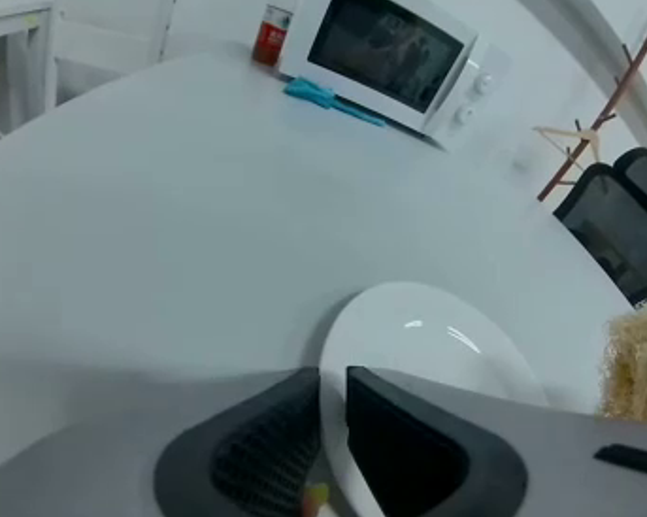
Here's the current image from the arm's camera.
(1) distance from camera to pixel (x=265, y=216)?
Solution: I'd estimate 7.1 inches.
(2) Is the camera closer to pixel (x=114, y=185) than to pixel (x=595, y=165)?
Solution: Yep.
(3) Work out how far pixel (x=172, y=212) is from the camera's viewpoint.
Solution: Maybe 5.9 inches.
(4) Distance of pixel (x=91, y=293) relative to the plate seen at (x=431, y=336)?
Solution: roughly 6.6 inches
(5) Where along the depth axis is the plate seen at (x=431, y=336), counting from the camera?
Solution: That's 6.0 inches.
